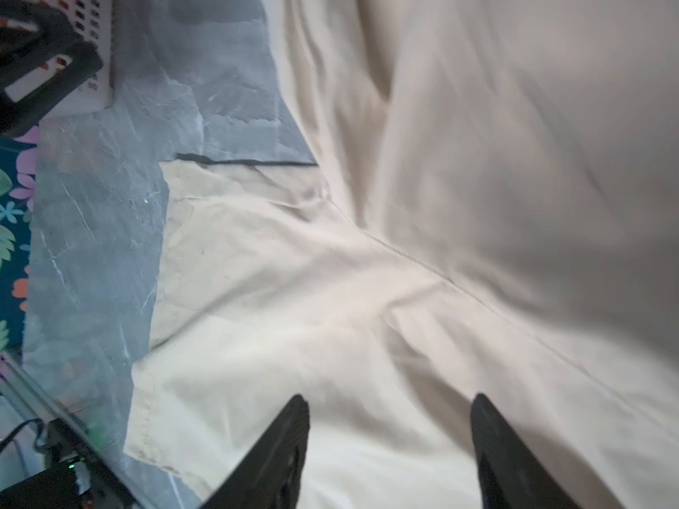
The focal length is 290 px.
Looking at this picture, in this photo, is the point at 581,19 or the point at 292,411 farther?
the point at 581,19

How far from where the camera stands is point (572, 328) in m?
0.137

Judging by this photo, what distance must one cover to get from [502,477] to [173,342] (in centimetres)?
34.5

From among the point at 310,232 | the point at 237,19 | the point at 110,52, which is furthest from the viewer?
the point at 110,52

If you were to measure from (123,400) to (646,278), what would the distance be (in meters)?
0.511

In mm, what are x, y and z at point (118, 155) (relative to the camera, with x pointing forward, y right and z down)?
(385, -258, -111)

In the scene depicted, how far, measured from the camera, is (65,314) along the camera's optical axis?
1.545 ft

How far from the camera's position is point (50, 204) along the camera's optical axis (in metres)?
0.488

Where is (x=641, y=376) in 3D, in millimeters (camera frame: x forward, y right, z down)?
(122, 151, 58)

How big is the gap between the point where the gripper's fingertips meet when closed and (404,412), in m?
0.115

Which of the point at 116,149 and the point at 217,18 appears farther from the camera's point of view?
the point at 116,149

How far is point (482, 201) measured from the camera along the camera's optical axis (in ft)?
0.523

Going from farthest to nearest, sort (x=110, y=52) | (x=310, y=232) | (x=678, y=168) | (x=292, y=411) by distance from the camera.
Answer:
(x=110, y=52) > (x=310, y=232) > (x=678, y=168) > (x=292, y=411)

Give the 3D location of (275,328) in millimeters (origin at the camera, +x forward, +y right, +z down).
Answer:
(252, -51, 58)

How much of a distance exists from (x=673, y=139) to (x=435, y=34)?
14.0 cm

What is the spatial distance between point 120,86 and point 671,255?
1.727ft

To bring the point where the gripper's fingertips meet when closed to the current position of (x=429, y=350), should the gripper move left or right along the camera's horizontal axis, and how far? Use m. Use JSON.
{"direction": "right", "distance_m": 0.045}

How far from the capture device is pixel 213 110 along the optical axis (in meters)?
0.291

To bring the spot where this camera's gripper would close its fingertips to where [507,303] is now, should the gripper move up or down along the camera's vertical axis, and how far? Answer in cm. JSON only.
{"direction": "up", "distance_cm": 2.1}

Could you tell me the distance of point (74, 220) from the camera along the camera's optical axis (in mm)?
451

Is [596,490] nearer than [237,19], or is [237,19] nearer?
[596,490]

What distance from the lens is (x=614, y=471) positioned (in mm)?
129

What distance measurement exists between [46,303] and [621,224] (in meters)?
0.687

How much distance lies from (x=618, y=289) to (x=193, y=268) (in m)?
0.338

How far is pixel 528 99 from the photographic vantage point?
144 millimetres

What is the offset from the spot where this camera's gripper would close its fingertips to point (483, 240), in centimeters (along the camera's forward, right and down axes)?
(6.6, 7.3, -5.6)

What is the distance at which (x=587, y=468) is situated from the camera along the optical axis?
0.445 feet
